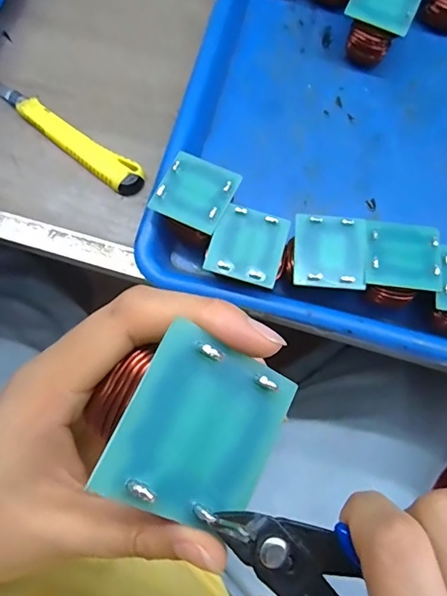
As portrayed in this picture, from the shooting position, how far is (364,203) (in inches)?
13.03

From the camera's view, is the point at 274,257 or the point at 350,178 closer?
the point at 274,257

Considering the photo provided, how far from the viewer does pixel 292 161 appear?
1.124ft

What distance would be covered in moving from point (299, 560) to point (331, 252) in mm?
192

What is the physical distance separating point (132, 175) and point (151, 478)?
0.26 metres

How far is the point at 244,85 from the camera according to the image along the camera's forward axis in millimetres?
355

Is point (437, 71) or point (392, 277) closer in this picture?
point (392, 277)

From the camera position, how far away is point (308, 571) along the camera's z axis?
11.7 cm

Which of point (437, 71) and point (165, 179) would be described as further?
point (437, 71)

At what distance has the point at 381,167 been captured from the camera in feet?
1.11

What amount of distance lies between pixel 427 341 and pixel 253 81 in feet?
0.79

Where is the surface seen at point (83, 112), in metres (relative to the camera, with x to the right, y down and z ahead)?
(-0.110, -0.146, 0.354)

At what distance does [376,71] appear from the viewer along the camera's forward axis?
14.25 inches

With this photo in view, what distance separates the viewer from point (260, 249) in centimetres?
27.8

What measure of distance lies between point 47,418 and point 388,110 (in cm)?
34.4

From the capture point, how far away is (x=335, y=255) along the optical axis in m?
0.28

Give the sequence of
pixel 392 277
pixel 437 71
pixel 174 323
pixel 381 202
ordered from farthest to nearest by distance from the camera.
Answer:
pixel 437 71, pixel 381 202, pixel 392 277, pixel 174 323

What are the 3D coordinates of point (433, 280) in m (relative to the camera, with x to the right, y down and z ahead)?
(0.128, -0.010, 0.268)

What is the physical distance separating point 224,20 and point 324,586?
0.37 m

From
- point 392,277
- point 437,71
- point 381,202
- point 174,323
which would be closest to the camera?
point 174,323

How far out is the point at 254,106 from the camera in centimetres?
35.2

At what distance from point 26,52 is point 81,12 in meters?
0.06

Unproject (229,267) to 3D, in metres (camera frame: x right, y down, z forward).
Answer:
(0.004, -0.018, 0.272)
